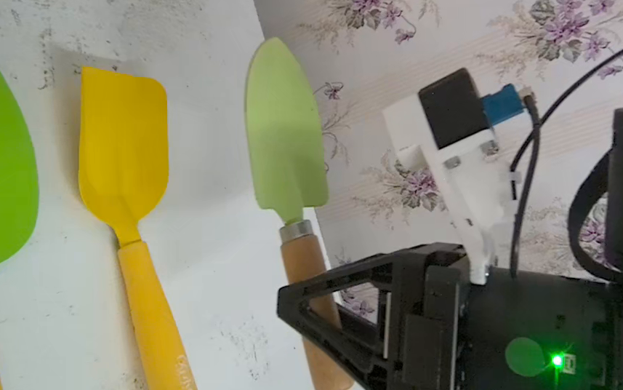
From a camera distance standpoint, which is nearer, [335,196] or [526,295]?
[526,295]

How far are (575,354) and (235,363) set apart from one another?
251mm

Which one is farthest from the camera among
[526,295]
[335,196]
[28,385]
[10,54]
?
[335,196]

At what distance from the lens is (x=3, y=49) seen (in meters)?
0.276

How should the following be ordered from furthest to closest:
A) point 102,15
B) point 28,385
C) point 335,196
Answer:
1. point 335,196
2. point 102,15
3. point 28,385

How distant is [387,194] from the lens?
1.971 ft

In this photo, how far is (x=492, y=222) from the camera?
0.224m

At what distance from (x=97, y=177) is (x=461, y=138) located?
20.9 centimetres

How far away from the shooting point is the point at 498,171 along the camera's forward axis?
0.734 ft

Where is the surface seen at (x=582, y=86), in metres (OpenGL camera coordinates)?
(0.288, 0.108, -0.500)

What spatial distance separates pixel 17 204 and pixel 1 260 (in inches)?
1.05

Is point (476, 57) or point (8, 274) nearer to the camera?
point (8, 274)

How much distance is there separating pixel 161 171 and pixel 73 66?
8.0 cm

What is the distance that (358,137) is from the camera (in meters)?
0.603

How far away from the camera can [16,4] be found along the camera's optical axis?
28.8cm

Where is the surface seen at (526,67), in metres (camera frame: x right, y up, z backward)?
(0.236, 0.131, -0.518)

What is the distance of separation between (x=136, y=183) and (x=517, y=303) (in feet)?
0.765

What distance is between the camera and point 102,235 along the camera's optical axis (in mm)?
302

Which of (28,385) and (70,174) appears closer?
(28,385)

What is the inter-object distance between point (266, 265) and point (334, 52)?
0.925 feet

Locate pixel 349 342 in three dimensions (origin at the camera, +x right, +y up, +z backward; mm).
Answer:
(19, -69, -245)

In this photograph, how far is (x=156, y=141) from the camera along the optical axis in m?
0.329

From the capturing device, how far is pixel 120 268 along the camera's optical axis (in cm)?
30.7
